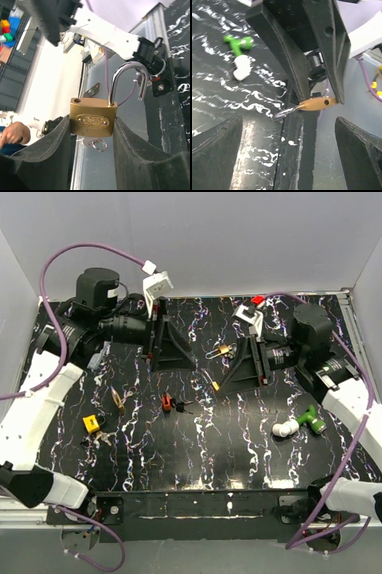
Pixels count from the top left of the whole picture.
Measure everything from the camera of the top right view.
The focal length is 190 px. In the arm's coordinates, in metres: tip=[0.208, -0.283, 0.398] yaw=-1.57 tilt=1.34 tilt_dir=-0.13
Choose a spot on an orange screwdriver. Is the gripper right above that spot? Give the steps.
Orange screwdriver: at (319, 104)
Where the gripper would land: (211, 162)
Gap right in the image: about 0.047 m
Gap up in the image: about 0.030 m
Image right, in the arm's axes = (cos(yaw), sin(yaw)) = (cos(-1.57), sin(-1.57)) = (0.001, -1.000)
Image up, in the arm's axes = (-sin(yaw), cos(yaw)) = (1.000, 0.001)
Move = gap right * image right + gap up * image up = 0.047 * (0.001, -1.000) + 0.030 * (1.000, 0.001) = (0.030, -0.047) m
Goal = tip + move = (0.208, -0.283) + (0.030, -0.047) = (0.238, -0.330) m
Length of the move = sqrt(0.030^2 + (-0.047)^2) = 0.056 m
Lined up (within 0.02 m)? 0.056 >= 0.02, so no
